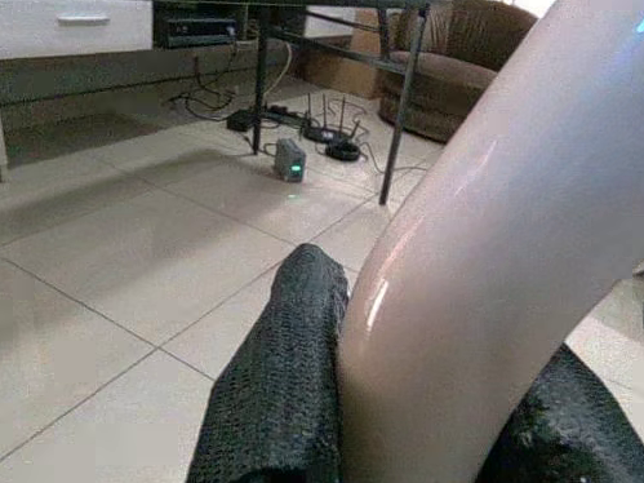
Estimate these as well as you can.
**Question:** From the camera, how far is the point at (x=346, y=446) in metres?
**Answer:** 0.064 m

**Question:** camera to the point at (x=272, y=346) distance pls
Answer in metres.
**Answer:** 0.065 m

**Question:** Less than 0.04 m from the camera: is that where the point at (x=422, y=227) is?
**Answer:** No

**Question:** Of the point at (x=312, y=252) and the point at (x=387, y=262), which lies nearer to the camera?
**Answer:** The point at (x=387, y=262)

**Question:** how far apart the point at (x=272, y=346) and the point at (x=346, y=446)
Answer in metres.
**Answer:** 0.015 m

